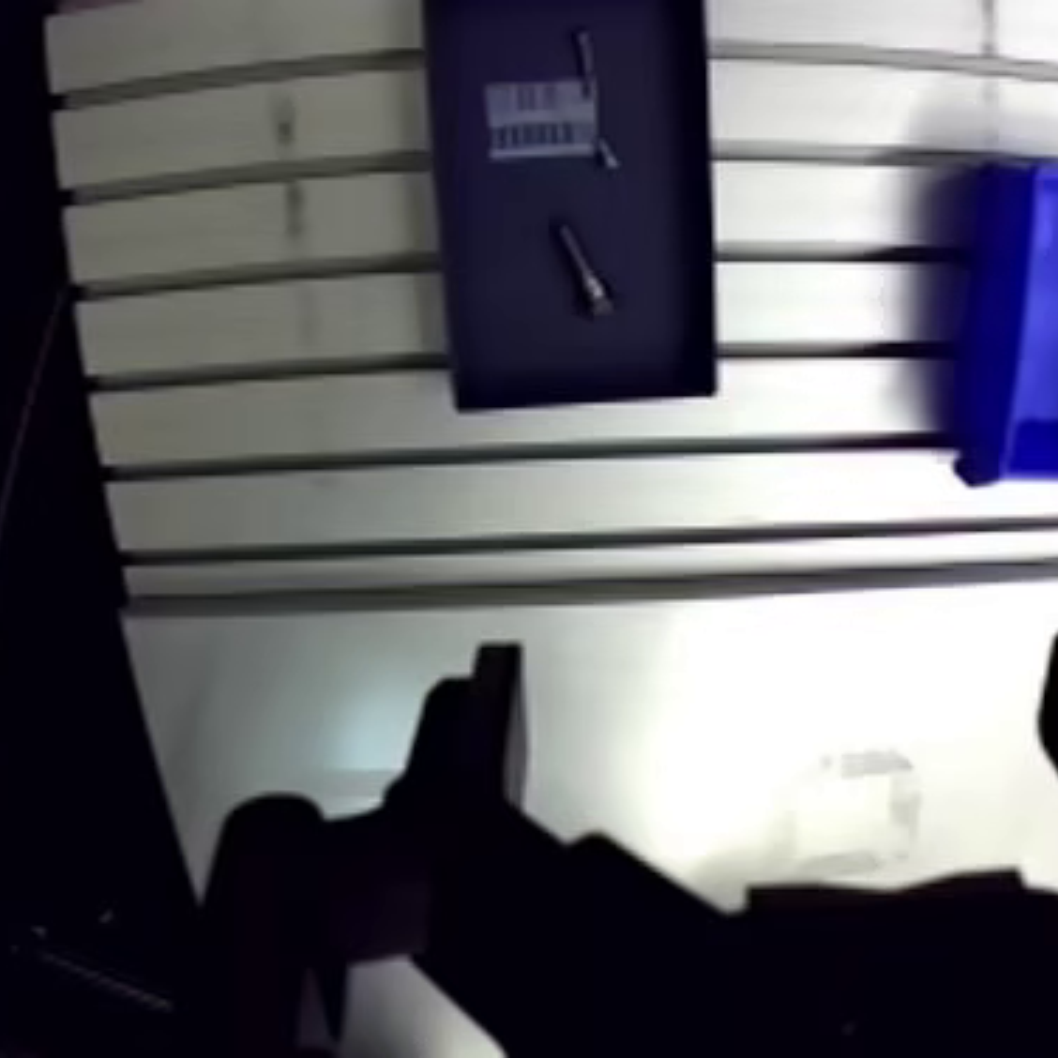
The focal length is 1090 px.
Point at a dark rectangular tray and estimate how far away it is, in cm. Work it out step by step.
Position in the image: (536, 341)
Edges: (436, 206), (711, 193)
Apparent size = sqrt((711 - 436)^2 + (206 - 193)^2) = 275 px
Actual size ≈ 12.8 cm
Distance = focal length * actual size / apparent size = 1090 * 12.8 / 275 = 50.7 cm
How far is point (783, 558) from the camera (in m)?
0.579
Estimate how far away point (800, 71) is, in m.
0.475
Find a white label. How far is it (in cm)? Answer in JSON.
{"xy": [536, 119], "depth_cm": 47.4}
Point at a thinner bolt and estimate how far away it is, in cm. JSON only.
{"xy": [589, 57], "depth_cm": 46.4}
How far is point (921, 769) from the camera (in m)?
0.625
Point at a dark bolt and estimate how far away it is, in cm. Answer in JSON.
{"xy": [583, 265], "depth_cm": 49.5}
